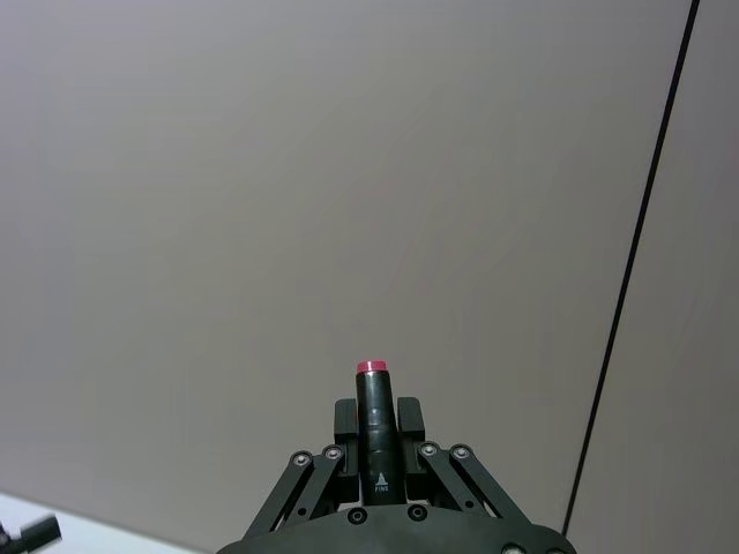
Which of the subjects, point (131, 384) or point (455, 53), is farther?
point (131, 384)

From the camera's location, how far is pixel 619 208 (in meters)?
0.299

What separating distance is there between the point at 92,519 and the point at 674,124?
67.0 cm

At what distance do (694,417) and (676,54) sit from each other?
244 mm

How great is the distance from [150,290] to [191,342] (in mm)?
62

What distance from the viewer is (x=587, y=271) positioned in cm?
31.5

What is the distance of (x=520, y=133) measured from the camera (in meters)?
0.304

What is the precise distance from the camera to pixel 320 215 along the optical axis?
360 millimetres

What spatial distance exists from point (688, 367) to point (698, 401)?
2.7 centimetres

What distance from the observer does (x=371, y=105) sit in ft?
1.070

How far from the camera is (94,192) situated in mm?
416

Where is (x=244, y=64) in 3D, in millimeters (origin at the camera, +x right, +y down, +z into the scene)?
(-93, -163, 345)

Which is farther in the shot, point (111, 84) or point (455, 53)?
point (111, 84)

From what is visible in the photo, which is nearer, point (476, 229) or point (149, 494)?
point (476, 229)

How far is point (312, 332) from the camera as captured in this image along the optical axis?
0.390 m

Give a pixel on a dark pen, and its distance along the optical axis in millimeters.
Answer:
(371,397), 149 millimeters

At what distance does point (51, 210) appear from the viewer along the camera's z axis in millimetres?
435

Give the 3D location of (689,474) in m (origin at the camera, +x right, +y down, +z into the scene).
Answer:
(0.240, 0.146, 0.333)
